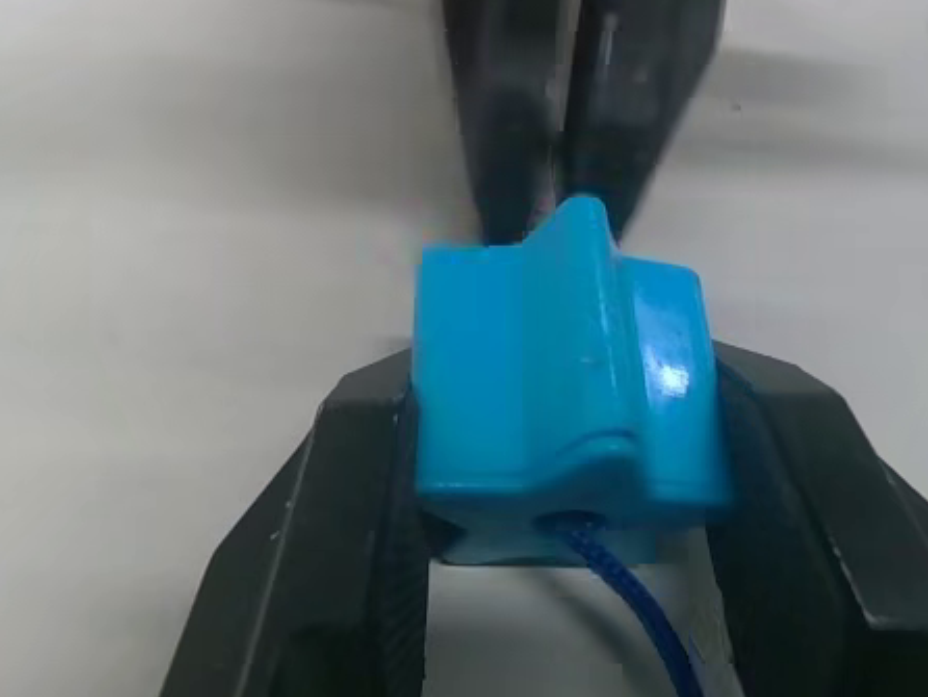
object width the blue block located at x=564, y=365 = 30 mm
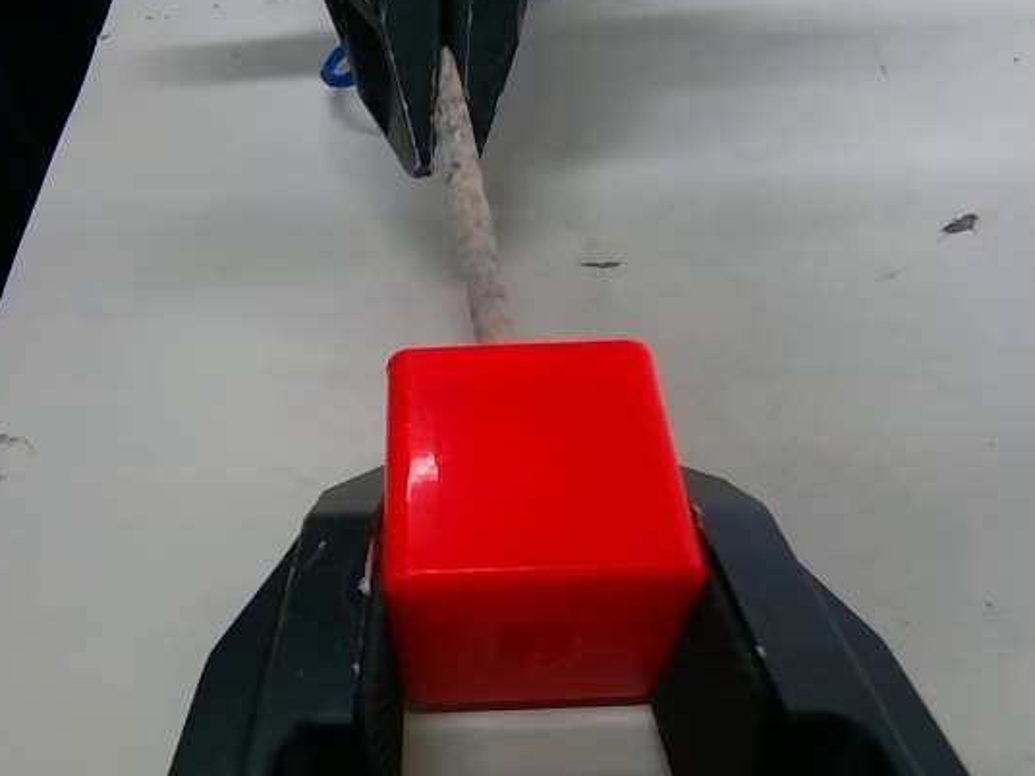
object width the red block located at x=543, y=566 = 27 mm
